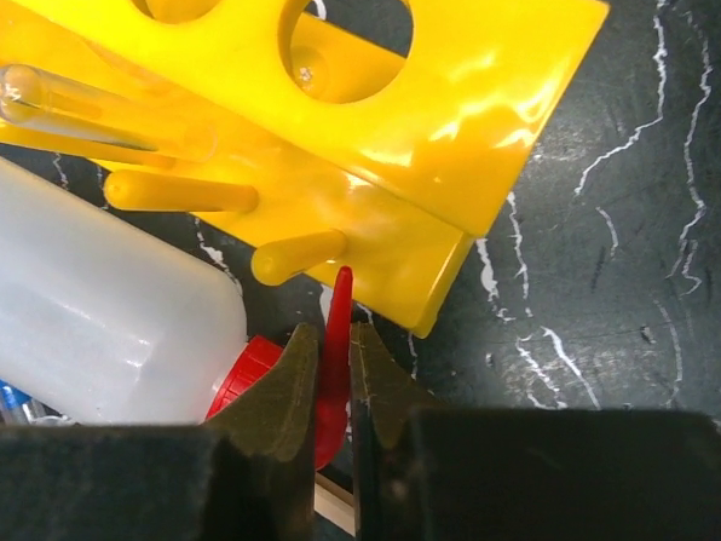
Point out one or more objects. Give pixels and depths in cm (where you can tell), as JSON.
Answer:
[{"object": "thin red spout", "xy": [336, 323], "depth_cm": 13.0}, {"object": "clear test tube", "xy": [73, 99]}]

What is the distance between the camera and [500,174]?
0.265 ft

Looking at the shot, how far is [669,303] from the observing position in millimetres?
164

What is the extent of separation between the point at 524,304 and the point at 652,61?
0.082 metres

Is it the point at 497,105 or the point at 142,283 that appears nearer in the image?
the point at 497,105

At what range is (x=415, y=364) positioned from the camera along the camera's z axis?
178mm

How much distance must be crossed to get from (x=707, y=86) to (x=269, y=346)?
0.150 meters

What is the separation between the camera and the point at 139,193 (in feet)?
0.366

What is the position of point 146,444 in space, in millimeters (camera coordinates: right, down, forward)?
(-14, 11, 33)

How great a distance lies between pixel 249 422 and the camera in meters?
0.079

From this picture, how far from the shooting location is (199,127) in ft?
0.537

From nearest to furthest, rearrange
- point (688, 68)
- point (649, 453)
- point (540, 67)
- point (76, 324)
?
point (649, 453)
point (540, 67)
point (76, 324)
point (688, 68)

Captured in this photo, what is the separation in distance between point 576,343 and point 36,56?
203 millimetres

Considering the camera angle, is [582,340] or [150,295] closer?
[150,295]

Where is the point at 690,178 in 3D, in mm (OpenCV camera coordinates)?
(99, -28, 160)

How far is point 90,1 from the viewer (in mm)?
89

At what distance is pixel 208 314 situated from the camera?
5.57 inches

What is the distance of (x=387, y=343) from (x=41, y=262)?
10.6cm
